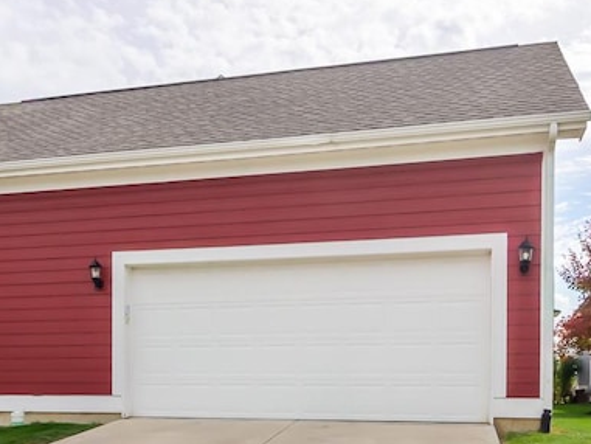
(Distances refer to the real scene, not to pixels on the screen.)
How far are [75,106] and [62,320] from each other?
4.15m

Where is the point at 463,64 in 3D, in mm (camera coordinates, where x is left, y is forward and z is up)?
(-2408, 10293, 2269)

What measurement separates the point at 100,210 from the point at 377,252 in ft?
11.5

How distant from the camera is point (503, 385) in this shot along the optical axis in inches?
290

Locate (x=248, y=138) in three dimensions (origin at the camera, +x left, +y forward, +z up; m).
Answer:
(0.56, 8.17, 0.98)

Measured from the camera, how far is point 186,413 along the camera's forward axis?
818cm

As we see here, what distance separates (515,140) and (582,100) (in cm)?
76

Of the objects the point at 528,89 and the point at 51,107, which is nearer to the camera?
the point at 528,89

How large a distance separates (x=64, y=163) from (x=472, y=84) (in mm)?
5264

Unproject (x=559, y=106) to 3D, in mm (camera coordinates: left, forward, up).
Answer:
(-2739, 7472, 1197)

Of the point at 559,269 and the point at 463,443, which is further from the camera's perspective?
the point at 559,269

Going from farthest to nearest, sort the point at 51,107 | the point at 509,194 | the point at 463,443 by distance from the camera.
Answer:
the point at 51,107
the point at 509,194
the point at 463,443

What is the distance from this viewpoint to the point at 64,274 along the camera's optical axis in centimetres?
852

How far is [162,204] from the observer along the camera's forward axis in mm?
8434

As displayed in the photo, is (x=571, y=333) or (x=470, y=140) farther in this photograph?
(x=571, y=333)

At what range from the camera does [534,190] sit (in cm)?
755

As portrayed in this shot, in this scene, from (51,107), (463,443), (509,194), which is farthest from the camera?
(51,107)

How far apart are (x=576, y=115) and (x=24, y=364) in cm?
702

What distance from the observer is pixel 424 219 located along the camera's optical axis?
7.77 metres

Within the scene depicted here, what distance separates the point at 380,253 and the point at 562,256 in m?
6.73

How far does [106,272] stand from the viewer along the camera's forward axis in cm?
841

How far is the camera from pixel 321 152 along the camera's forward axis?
7.98 metres

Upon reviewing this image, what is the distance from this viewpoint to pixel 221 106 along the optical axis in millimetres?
9890
